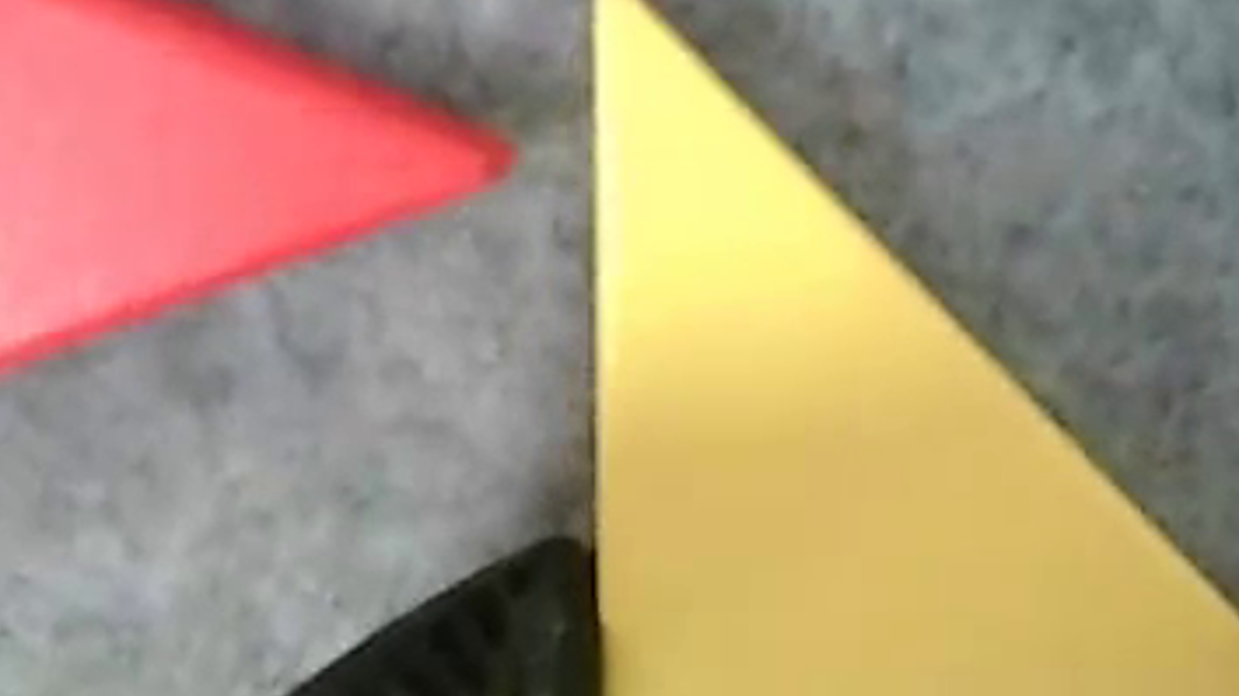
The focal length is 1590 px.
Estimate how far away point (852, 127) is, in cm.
11.0
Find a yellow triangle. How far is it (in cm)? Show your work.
Pixel: (915, 655)
Opposite edges: (602, 575), (1194, 570)
Apparent size = sqrt((1194 - 602)**2 + (575 - 570)**2) = 592 px
Actual size ~ 4.4 cm
Distance from the camera = focal length * actual size / apparent size = 1590 * 4.4 / 592 = 11.8 cm
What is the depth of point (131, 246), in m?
0.10
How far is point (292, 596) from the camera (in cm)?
11.9
